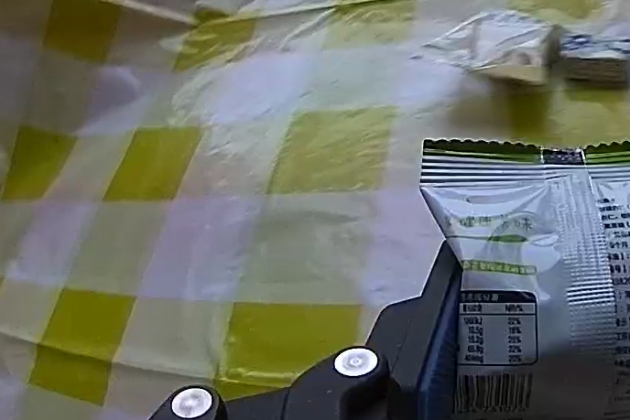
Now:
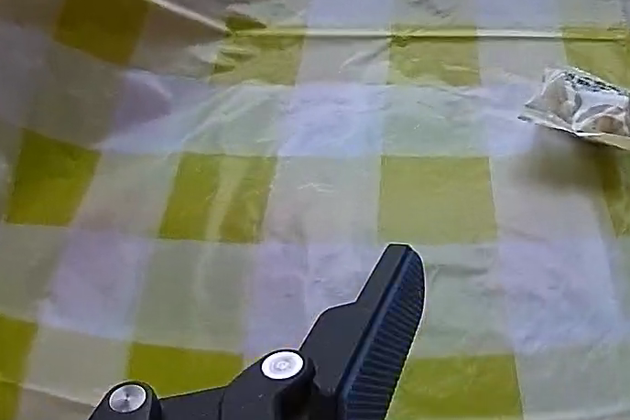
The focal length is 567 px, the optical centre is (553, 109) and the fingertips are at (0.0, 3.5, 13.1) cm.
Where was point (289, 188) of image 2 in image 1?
[211, 151]
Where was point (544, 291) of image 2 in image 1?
[413, 239]
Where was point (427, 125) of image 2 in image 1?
[346, 82]
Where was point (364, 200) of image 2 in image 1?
[268, 156]
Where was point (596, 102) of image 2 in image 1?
[508, 36]
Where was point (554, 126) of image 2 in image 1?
[465, 67]
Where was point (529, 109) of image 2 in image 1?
[439, 51]
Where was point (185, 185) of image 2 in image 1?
[132, 155]
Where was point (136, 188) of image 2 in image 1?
[97, 162]
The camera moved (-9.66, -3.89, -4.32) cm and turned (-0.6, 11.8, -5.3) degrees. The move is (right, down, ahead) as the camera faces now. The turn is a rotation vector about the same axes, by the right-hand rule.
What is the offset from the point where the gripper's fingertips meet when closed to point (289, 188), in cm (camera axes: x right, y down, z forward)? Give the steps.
Match in image 1: (211, 151)
Lens distortion: too large to triangulate
Estimated depth ≈ 25.6 cm
Right of the camera ≈ -13.0 cm
Down from the camera ≈ 3.9 cm
Offset = (right, down, depth) − fingertips = (-13.0, 3.9, 25.6) − (0.0, 3.5, 13.1) = (-13.0, 0.4, 12.5) cm
Would the fingertips close on that exact spot? no
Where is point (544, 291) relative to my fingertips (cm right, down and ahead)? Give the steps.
Match in image 1: (413, 239)
Lens distortion: small
Without the rotation = (413, 239) rotated by (0.6, -11.8, 5.3) degrees = (269, 223)
Parallax in x = 269 − 544 = -275 px
Pixels from centre = 269 − 553 = -284 px
Depth = (focal length × move right − pixels from centre × move ahead) / parallax = (567 × (-9.66) − (-284) × (-4.32)) / (-275) = (-5477.22 − 1226.88) / (-275) = -6704.1 / (-275) = 24.4 cm
Right of the camera ≈ -0.4 cm
Down from the camera ≈ 8.1 cm
Offset = (right, down, depth) − fingertips = (-0.4, 8.1, 24.4) − (0.0, 3.5, 13.1) = (-0.4, 4.6, 11.3) cm
Would the fingertips close on that exact spot? no
